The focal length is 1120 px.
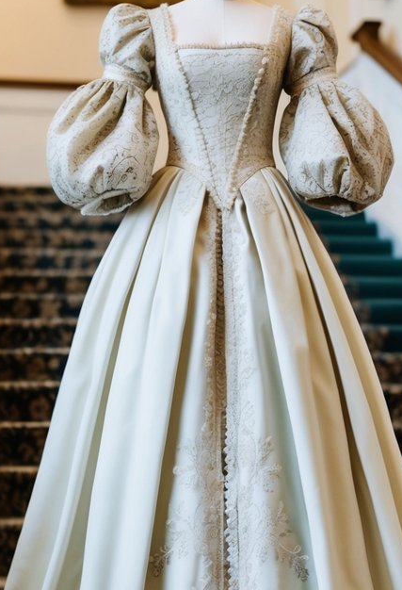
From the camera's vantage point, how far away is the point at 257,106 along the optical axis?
91.7 inches

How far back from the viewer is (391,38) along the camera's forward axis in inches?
226

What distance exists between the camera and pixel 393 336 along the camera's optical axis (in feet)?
14.3

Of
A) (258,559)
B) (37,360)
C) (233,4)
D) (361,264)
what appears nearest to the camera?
(258,559)

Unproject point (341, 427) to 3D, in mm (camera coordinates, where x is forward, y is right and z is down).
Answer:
(2113, 266, 251)

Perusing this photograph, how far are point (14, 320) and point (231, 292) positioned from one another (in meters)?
2.26

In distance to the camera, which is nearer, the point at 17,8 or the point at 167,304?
the point at 167,304

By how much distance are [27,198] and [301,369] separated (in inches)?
157

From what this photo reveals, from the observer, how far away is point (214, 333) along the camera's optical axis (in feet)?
7.07

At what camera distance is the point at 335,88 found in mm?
2337

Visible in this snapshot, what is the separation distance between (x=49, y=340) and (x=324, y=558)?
8.25 ft

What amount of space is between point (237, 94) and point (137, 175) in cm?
28

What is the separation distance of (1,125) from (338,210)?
189 inches

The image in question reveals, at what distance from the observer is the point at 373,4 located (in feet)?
19.9

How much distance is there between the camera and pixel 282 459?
2059mm

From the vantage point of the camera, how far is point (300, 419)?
6.64 ft

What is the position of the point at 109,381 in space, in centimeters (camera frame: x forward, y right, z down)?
(220, -18, 17)

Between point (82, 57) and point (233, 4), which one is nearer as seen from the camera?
point (233, 4)

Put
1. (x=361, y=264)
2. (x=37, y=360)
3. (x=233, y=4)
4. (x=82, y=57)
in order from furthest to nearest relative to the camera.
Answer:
(x=82, y=57) → (x=361, y=264) → (x=37, y=360) → (x=233, y=4)

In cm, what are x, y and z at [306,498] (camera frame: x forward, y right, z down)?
(199, 19, 36)

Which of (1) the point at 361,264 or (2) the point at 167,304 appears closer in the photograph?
(2) the point at 167,304

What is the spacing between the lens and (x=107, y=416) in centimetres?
212

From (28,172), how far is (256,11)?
455 cm
